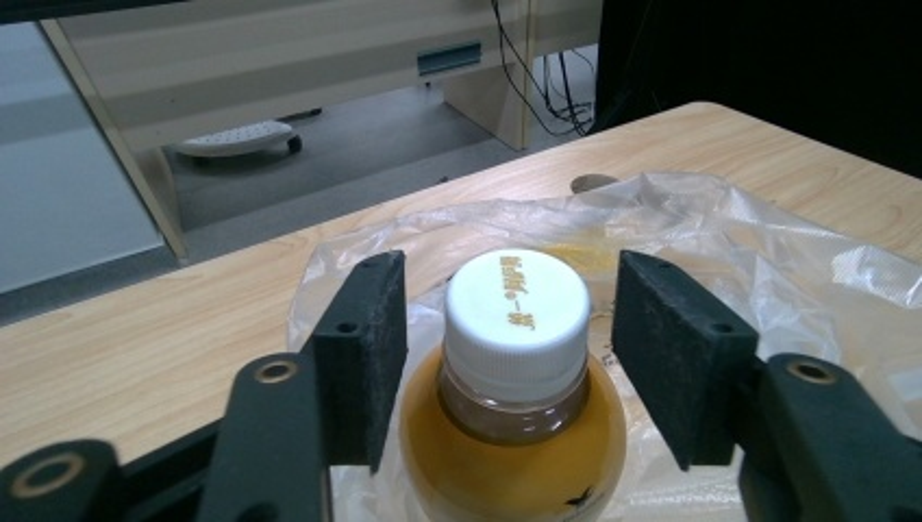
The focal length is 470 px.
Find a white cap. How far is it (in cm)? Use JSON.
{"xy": [516, 301], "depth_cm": 9.5}
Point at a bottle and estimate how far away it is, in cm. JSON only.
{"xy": [514, 436], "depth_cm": 10.1}
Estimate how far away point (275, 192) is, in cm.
158.1
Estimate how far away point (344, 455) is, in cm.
7.7
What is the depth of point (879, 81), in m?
1.04
